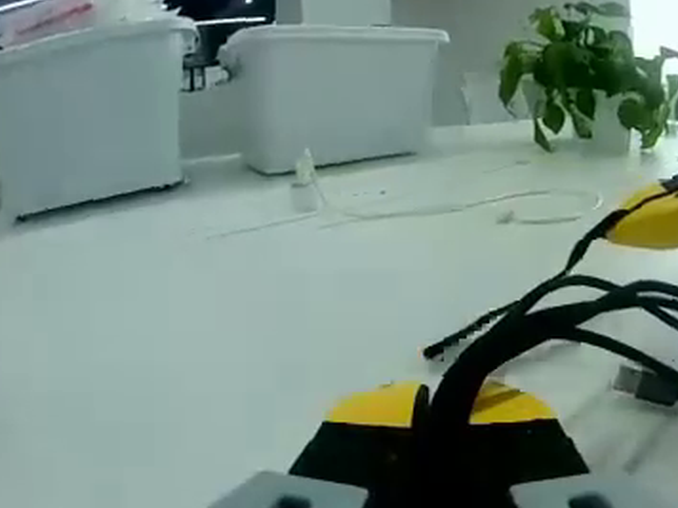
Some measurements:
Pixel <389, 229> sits 38.7 centimetres from the camera.
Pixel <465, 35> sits 289.6 centimetres from the camera.
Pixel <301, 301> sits 27.6 centimetres from the camera.
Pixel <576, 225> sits 33.8 centimetres from the camera.
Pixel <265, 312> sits 26.6 centimetres from the camera.
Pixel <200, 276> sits 32.3 centimetres from the camera.
